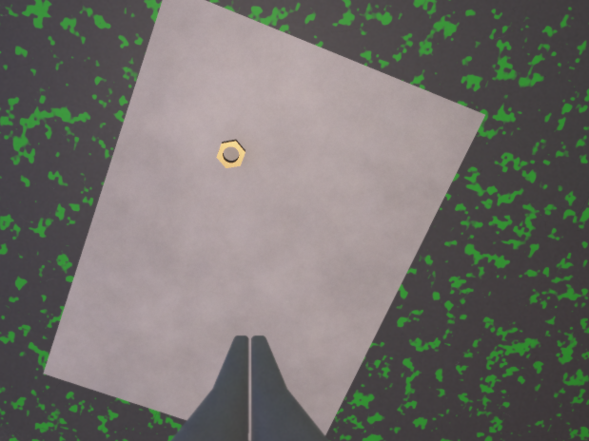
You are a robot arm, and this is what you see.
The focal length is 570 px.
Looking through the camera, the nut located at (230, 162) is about forty-three centimetres away.
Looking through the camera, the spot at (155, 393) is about forty-nine centimetres away.
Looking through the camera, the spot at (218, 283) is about forty-seven centimetres away.
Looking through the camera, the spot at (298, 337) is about forty-nine centimetres away.
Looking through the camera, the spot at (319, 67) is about forty-three centimetres away.
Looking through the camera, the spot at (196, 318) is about forty-eight centimetres away.
